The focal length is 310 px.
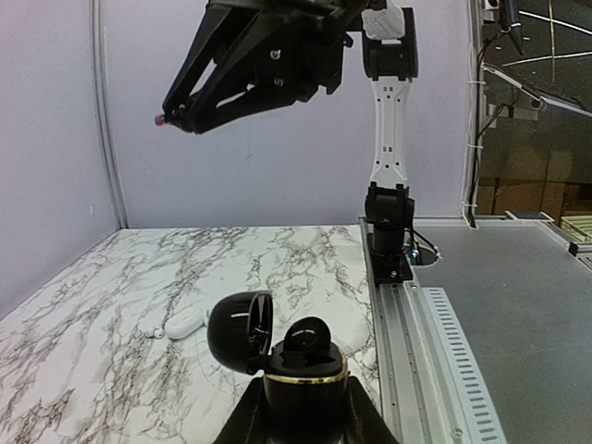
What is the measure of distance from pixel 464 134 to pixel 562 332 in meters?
0.523

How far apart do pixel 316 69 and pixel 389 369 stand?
12.77 inches

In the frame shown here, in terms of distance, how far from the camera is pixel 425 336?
38.3cm

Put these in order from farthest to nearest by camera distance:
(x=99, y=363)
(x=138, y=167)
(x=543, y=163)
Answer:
(x=543, y=163)
(x=138, y=167)
(x=99, y=363)

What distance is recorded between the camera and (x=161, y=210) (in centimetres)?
86.9

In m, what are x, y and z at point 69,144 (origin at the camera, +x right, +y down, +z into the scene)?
(-0.620, -0.224, 0.657)

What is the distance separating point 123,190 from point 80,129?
242 millimetres

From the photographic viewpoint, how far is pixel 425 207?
77.1cm

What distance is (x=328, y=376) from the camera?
69 mm

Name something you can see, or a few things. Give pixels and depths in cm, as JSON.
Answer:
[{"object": "black charging case", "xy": [305, 379], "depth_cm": 6.7}, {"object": "small white case", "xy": [185, 322], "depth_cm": 40.9}]

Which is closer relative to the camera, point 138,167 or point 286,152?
point 286,152

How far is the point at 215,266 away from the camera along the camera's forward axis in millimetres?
604

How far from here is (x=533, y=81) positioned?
20.84 inches

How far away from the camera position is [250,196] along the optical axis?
0.818 m

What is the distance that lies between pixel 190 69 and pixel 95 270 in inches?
25.15

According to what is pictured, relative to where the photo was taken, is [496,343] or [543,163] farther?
[543,163]

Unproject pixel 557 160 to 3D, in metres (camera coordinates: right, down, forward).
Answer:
(2.309, -0.613, 2.124)

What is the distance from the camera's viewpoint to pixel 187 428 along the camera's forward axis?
0.268 m
